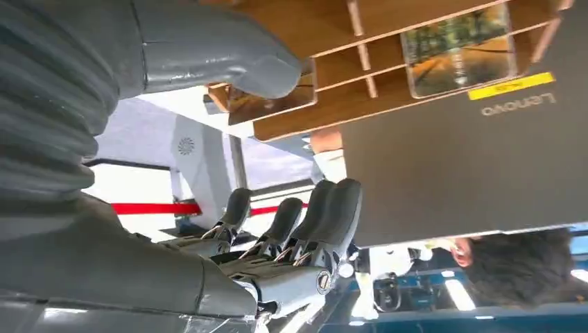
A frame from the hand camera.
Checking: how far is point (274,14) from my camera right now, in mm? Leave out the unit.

183

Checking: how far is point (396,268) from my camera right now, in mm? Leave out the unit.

1931

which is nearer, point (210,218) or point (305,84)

point (305,84)

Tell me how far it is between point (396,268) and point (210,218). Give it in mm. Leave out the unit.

1243

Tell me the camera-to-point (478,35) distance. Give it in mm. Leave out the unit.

169

